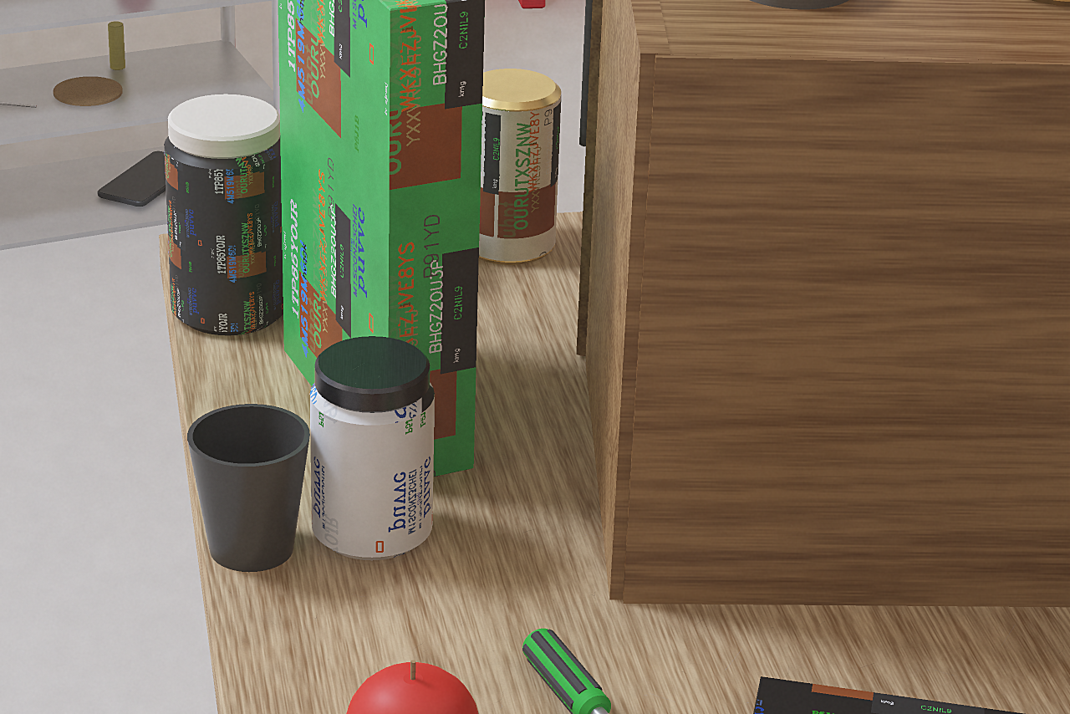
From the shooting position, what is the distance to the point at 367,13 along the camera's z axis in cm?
138.6

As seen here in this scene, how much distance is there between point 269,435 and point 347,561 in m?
0.08

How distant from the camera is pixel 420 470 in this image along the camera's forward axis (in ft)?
4.64

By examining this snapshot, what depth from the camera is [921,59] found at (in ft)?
4.11

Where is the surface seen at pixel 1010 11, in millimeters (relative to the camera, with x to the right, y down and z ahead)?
(246, -179, 1315)

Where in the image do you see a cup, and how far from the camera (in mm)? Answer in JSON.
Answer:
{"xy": [249, 482], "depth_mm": 1379}

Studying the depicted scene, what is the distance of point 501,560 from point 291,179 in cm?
28.8

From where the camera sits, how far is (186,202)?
1609 mm

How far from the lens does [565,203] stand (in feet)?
11.62

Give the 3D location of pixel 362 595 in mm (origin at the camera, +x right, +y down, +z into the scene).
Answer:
(-95, 132, 1401)

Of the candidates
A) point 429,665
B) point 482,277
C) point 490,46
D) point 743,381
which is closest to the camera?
point 429,665

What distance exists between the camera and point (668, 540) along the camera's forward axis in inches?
54.47

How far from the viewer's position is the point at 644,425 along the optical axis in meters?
1.35

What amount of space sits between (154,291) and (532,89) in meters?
1.64

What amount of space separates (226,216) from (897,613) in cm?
50.0

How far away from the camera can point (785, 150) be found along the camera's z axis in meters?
1.27

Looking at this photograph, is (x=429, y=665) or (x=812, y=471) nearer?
(x=429, y=665)

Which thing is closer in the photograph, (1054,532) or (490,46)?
(1054,532)
